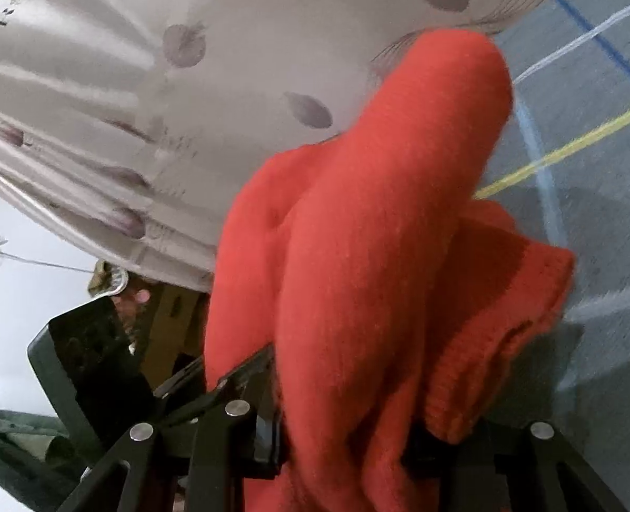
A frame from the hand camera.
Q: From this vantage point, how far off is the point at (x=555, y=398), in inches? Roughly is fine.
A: Estimated at 4 in.
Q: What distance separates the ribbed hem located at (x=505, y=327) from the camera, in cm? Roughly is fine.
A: Approximately 7 cm.
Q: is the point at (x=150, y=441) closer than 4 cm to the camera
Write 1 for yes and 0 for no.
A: 0
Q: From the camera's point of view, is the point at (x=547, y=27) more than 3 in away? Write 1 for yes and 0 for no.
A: 1
